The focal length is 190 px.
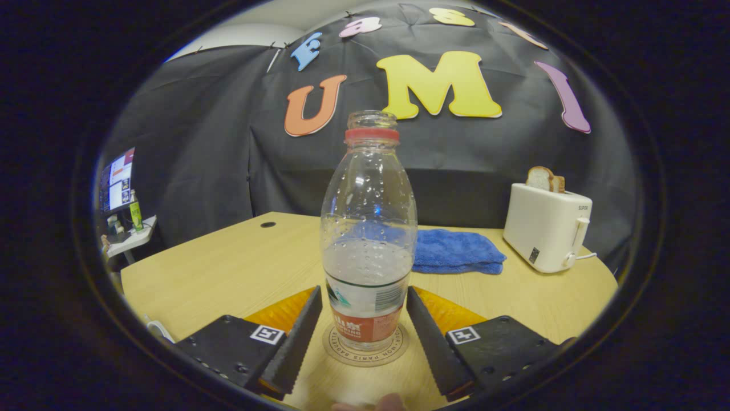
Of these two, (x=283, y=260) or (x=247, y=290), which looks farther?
(x=283, y=260)

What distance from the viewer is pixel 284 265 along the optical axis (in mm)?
312

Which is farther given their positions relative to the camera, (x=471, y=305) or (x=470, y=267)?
(x=470, y=267)

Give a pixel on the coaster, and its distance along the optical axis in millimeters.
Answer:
(366,359), 127 millimeters

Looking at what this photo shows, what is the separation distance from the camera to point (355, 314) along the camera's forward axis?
11.9 centimetres

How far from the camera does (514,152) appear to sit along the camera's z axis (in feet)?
1.144

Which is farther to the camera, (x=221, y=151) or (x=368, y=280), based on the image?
(x=221, y=151)

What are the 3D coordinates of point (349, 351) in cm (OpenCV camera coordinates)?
(-1.2, 13.7, 13.6)

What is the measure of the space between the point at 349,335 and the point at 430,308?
0.072 meters

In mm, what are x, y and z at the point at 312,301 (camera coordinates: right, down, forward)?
(-36, 64, 122)

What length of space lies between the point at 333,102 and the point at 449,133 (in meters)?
0.411

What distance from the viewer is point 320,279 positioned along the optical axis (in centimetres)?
27.3

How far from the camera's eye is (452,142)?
0.429m

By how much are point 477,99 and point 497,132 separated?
12.3 cm

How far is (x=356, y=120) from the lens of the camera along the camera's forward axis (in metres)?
0.099

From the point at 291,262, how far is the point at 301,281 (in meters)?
0.071

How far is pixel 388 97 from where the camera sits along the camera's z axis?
0.458 metres

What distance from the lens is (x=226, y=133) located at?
0.616m
